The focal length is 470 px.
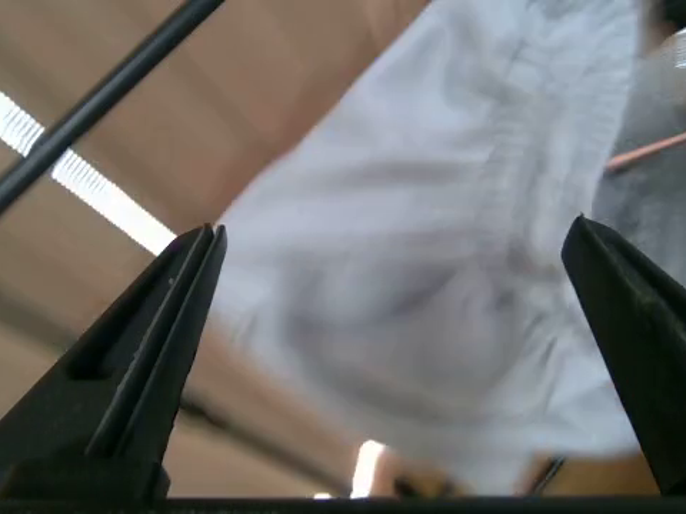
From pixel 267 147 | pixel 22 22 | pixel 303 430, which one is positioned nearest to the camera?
pixel 22 22

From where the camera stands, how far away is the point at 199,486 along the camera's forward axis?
0.885m

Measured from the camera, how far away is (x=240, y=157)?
68.3 cm

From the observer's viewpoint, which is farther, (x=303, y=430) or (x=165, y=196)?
(x=303, y=430)

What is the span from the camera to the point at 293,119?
70.1 cm

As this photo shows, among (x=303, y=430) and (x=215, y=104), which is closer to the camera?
(x=215, y=104)

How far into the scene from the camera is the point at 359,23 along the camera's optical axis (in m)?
0.695

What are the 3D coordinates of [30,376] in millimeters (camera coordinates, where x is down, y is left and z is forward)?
(169, 440, 661)

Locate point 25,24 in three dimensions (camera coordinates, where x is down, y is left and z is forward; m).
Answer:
(-0.255, 0.348, 0.515)

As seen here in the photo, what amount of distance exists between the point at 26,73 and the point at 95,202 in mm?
162

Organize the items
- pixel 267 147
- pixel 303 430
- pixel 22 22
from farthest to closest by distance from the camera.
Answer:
pixel 303 430 > pixel 267 147 > pixel 22 22

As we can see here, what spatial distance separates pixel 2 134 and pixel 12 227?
0.369ft

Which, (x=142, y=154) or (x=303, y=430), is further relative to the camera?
(x=303, y=430)

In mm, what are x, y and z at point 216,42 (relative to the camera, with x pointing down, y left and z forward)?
(-280, 164, 604)

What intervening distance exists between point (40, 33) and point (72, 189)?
17.8cm

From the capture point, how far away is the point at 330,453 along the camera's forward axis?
1038 millimetres

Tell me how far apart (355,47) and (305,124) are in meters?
0.141

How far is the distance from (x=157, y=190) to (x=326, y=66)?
1.002 feet

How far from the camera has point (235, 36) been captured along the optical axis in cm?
61.3

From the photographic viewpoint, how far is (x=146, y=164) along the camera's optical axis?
62.5 centimetres

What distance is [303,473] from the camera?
1.017 metres

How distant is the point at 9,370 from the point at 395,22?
2.498ft

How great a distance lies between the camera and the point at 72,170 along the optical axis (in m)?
0.584
